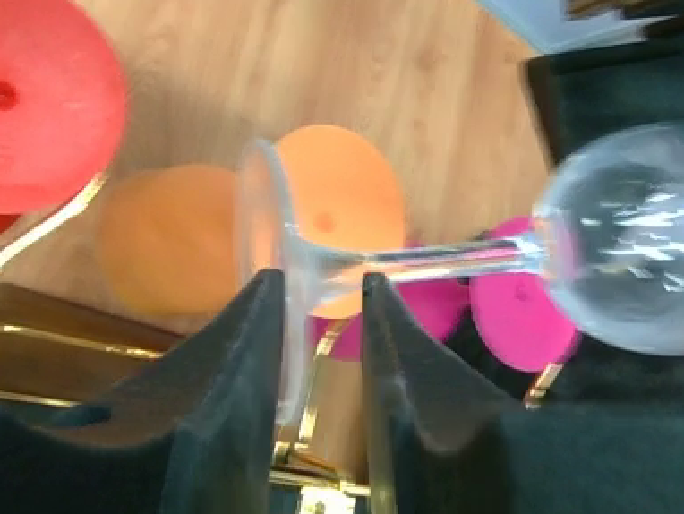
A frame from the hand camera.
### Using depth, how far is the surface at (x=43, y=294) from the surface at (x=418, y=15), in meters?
Roughly 0.452m.

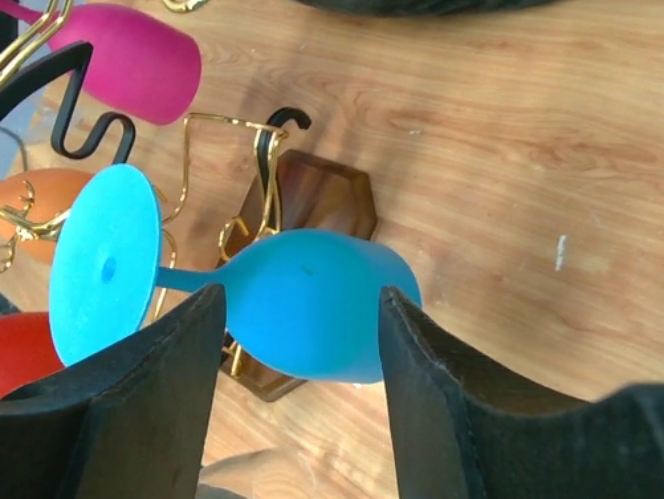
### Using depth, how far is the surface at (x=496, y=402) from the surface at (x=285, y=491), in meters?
Roughly 0.408m.

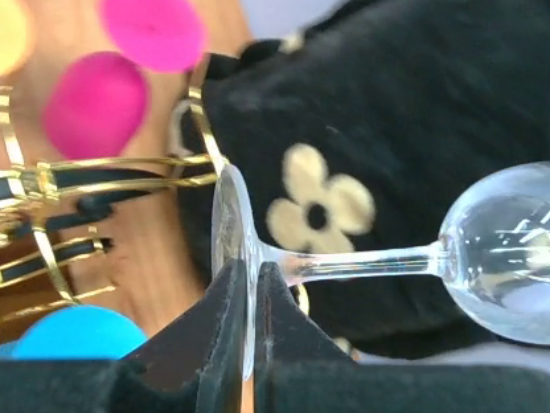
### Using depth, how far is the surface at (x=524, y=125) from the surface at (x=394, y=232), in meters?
Roughly 0.123m.

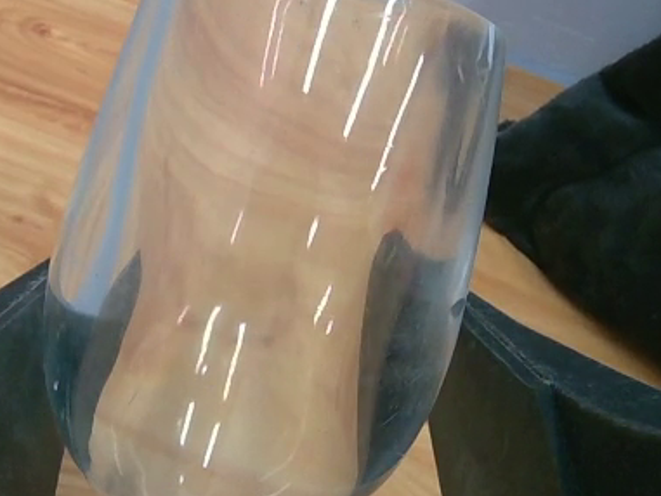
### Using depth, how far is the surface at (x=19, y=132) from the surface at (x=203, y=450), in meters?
Roughly 0.224m.

